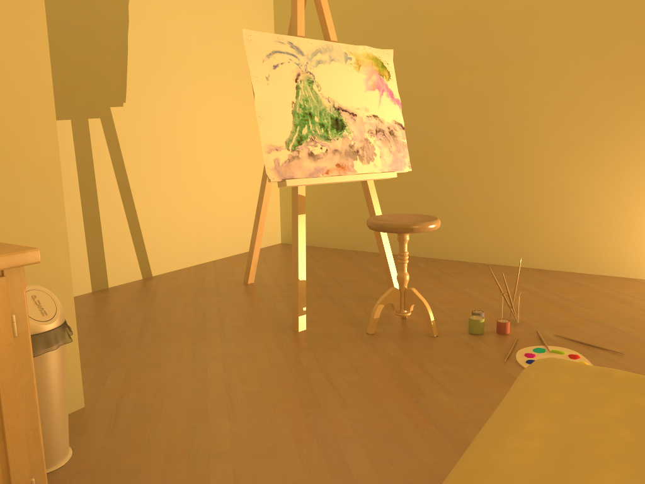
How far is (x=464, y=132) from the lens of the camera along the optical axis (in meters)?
4.11

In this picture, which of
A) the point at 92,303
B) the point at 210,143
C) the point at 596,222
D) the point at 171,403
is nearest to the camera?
the point at 171,403

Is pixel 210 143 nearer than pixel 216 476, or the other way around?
pixel 216 476

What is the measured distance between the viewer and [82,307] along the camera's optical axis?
10.6ft

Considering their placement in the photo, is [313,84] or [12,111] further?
[313,84]

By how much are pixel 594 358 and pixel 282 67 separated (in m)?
1.93

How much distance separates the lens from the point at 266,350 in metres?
2.50

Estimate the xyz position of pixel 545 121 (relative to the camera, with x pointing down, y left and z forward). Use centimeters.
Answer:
(-82, -152, 380)

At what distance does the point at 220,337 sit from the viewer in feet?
8.79

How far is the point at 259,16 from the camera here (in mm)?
4713

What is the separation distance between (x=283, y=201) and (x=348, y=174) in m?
2.25

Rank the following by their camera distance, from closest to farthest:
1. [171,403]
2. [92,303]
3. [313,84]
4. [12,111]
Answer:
[12,111] < [171,403] < [313,84] < [92,303]

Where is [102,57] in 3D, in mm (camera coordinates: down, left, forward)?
(-1155, 1380, 3501)

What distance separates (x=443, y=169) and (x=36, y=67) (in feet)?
10.1

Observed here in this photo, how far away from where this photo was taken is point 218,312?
10.1 ft

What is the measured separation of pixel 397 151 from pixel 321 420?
1820mm

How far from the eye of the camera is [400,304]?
107 inches

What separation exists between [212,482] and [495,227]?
3.11 meters

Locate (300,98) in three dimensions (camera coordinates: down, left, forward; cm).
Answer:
(-71, 11, 279)

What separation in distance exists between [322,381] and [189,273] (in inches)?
83.5

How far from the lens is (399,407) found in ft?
6.36

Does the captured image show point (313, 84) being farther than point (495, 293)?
No

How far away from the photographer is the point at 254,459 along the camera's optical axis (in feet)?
5.37
